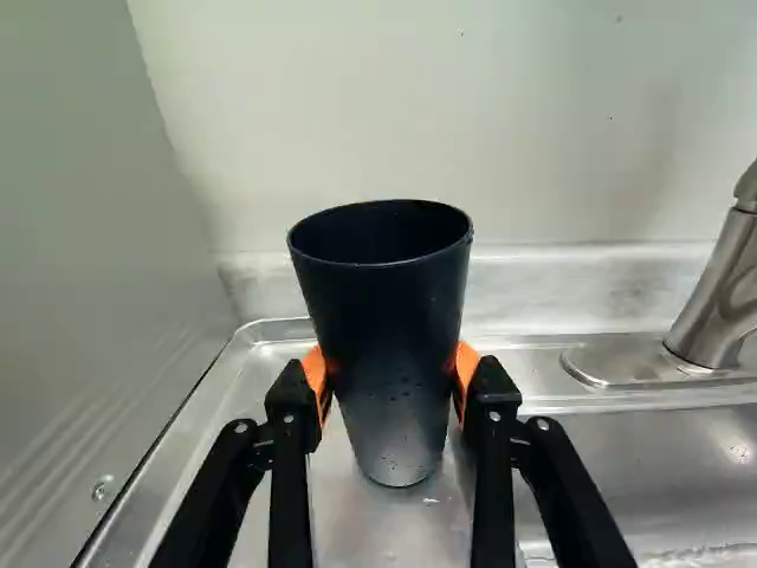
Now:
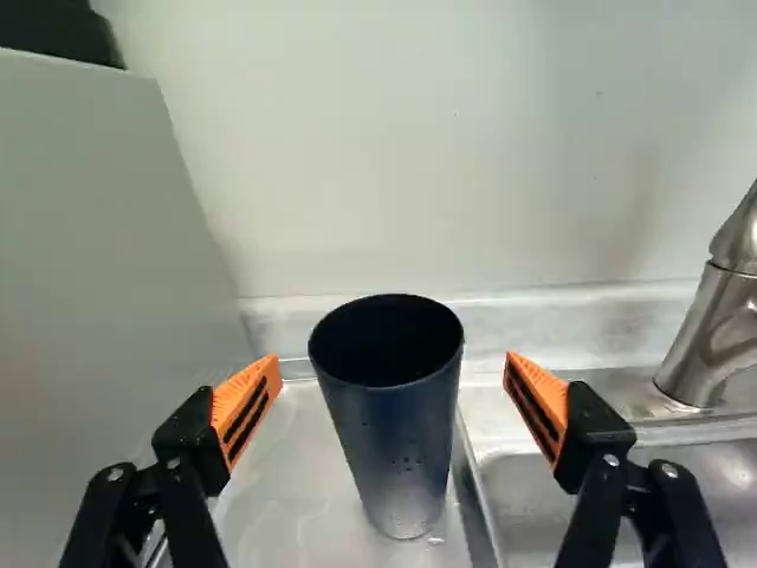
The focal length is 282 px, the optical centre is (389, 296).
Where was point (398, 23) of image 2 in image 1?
out of view
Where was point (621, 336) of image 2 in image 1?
[629, 299]
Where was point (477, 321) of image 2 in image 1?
[477, 279]
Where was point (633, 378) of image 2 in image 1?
[639, 341]
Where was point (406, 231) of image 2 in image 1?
[402, 176]
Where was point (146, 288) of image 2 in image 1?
[94, 206]
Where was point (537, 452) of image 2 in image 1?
[541, 412]
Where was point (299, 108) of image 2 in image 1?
[283, 23]
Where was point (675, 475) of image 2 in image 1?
on the gripper
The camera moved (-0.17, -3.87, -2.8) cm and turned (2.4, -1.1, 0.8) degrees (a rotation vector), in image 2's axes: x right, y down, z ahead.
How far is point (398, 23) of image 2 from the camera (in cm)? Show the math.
In image 1: out of view, so can't triangulate
Depth by eye ~ 24.6 cm
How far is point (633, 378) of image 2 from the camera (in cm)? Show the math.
In image 1: (639, 341)
Lens distortion: small
Without the rotation = (639, 341) rotated by (-2.4, 1.1, -0.8) degrees = (651, 350)
Shift in y = 350 - 378 = -28 px
Pixels from centre = 350 - 296 = 54 px
Depth = (focal length * move down - pixels from centre * move ahead) / shift = (282 * (-3.87) - 54 * (-2.8)) / (-28) = (-1091.34 - (-151.2)) / (-28) = -940.14 / (-28) = 33.6 cm
